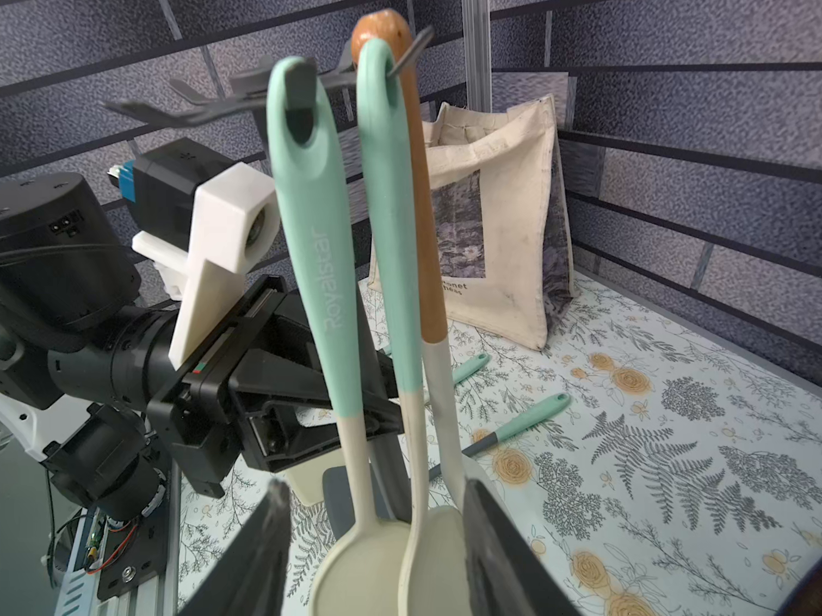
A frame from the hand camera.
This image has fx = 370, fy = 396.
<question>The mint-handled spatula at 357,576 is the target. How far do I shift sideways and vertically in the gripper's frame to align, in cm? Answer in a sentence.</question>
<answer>The alignment correction needed for the mint-handled spatula at 357,576 in the gripper's own frame is 1.0 cm left and 15.2 cm down.</answer>
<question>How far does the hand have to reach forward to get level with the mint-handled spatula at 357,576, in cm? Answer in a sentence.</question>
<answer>Along where the gripper points, the separation between its tips and the mint-handled spatula at 357,576 is 6.2 cm.</answer>
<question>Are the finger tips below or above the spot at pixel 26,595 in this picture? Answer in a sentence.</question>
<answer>The finger tips appear above the spot at pixel 26,595 in the picture.</answer>
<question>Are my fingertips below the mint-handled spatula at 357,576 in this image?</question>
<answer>No.</answer>
